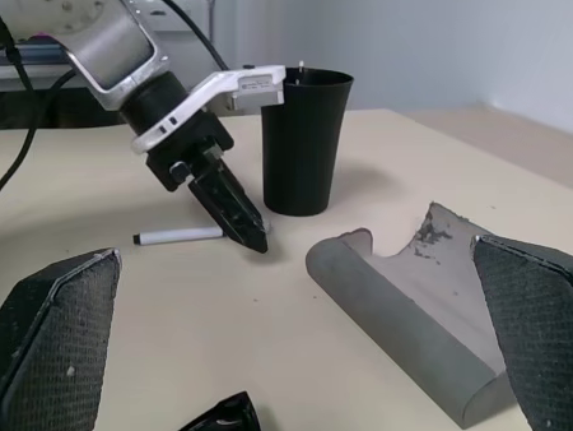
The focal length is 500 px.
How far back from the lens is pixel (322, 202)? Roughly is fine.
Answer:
45 cm
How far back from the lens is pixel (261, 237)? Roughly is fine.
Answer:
37 cm
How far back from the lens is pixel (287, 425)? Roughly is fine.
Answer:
24 cm
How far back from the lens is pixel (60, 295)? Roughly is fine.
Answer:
7 cm
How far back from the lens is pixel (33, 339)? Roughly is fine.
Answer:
6 cm
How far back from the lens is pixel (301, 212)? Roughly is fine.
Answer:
44 cm
